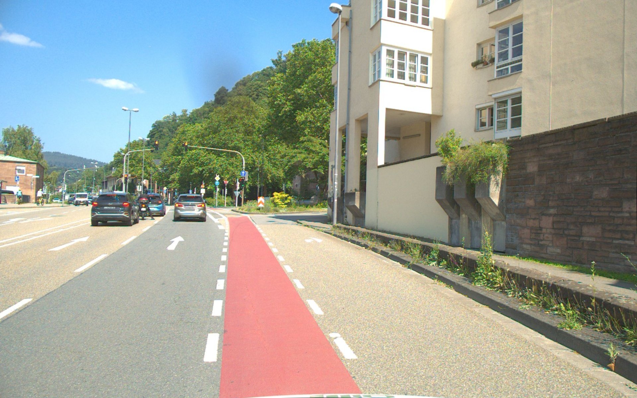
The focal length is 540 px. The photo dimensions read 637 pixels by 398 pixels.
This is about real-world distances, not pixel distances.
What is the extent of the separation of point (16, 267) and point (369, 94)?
18061mm

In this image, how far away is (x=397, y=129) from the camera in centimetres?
3172

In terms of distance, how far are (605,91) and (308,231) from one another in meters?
13.1

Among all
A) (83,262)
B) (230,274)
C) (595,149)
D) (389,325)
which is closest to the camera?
(389,325)

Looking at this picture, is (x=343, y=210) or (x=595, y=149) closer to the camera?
(x=595, y=149)

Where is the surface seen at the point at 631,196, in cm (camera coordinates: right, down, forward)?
(605, 2, 1055)

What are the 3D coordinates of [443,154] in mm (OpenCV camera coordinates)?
(3898, -1287, 17376)

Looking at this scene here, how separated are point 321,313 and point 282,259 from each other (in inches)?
245

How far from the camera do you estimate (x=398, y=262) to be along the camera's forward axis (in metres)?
13.2

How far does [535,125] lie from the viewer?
19.9 m

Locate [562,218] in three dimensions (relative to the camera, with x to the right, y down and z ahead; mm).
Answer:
(5515, 492, 12375)

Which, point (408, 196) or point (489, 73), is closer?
point (408, 196)

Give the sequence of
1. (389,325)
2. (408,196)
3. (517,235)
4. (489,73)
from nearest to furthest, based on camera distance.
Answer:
(389,325)
(517,235)
(408,196)
(489,73)

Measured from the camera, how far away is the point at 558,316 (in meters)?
6.56

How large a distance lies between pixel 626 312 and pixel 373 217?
63.0 ft

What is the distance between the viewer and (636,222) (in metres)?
10.3

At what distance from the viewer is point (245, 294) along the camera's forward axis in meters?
8.65

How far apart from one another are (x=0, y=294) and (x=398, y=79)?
65.4 ft

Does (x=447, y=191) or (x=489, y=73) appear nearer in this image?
(x=447, y=191)

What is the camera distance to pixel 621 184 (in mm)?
10750

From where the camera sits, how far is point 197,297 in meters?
8.31

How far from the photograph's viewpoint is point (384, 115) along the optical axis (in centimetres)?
2452

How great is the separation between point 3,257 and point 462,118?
62.9ft
